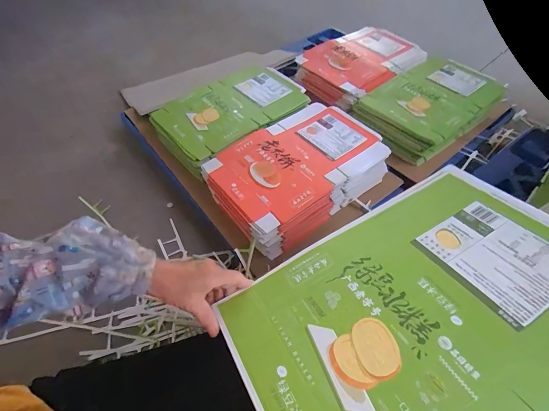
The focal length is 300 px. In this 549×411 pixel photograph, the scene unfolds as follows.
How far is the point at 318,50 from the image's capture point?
1.19 metres

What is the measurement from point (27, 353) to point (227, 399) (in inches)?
29.80

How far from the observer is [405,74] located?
1124 mm

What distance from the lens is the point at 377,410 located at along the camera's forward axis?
31.0 cm

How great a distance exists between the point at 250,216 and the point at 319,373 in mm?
447

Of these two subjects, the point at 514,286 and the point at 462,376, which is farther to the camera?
the point at 514,286

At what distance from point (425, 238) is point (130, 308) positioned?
80.6 centimetres

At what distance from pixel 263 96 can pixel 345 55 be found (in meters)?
0.40

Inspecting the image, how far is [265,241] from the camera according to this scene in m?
0.72

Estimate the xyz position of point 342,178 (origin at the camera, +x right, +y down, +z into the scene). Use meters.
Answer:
(0.178, -0.071, 0.782)

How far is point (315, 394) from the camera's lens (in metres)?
0.33

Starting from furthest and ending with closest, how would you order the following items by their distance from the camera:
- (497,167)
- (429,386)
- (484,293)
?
(497,167)
(484,293)
(429,386)

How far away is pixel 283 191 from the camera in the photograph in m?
0.75

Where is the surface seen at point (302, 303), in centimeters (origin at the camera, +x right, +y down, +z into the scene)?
(3.8, 13.0, 39.8)

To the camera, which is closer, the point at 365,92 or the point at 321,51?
the point at 365,92

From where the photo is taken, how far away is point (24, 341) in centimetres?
82.9

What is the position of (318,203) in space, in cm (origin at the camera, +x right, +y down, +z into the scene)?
(11.2, -0.7, 76.2)

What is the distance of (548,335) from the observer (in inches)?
13.21

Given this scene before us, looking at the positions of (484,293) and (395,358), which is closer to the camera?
(395,358)

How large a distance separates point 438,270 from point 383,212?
0.392 ft

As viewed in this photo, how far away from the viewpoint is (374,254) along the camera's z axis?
437 mm

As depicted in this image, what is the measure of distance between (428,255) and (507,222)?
0.14 m

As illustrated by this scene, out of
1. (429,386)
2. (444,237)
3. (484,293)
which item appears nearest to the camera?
(429,386)
